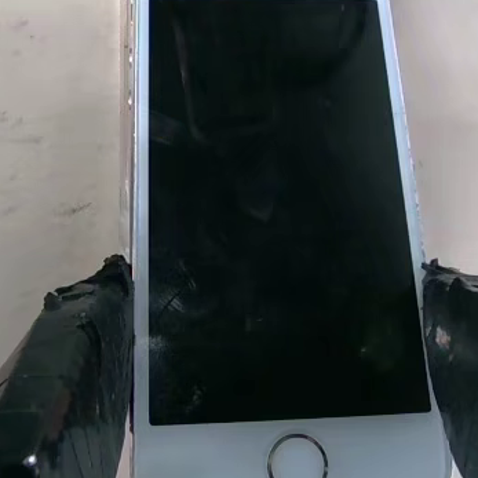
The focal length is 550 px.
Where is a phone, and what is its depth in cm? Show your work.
Position in the image: (278, 212)
Endpoints: (132, 230), (418, 230)
Apparent size = 418 - 132 = 286 px
Actual size ≈ 5.4 cm
Depth = focal length * actual size / apparent size = 550 * 5.4 / 286 = 10.4 cm
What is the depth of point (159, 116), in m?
0.11
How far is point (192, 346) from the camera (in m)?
0.10
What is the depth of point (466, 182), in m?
0.14
